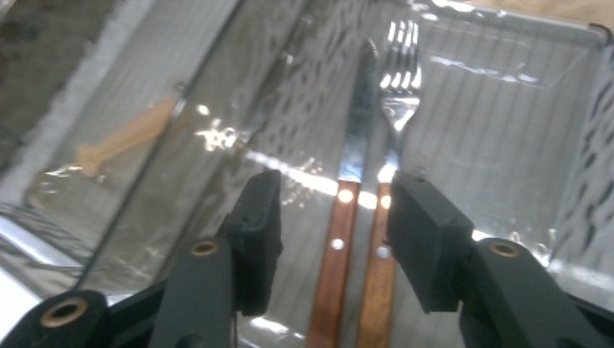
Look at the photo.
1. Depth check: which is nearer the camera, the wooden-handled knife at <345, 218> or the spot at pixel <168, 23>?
wooden-handled knife at <345, 218>
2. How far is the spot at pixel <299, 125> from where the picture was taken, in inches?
7.8
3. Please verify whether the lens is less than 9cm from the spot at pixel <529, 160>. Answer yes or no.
No
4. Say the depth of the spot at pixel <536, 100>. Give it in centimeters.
18.7
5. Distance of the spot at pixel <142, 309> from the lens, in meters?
0.064
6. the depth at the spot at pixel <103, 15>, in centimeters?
24.8
